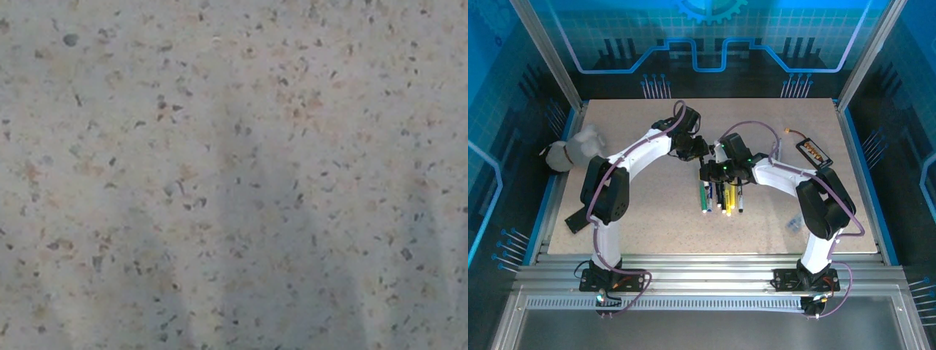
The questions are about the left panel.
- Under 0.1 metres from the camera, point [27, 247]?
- No
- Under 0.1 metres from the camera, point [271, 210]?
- No
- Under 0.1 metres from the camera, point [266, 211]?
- No
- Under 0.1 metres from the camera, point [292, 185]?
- No
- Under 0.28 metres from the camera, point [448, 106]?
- Yes
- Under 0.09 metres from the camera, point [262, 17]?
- No
